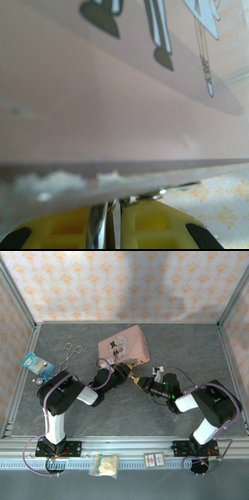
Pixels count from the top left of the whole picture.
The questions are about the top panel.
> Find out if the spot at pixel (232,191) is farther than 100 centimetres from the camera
no
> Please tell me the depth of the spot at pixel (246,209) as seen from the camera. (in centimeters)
Approximately 59.6 centimetres.
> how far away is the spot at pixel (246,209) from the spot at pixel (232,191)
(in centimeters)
They're about 5.6 centimetres apart.
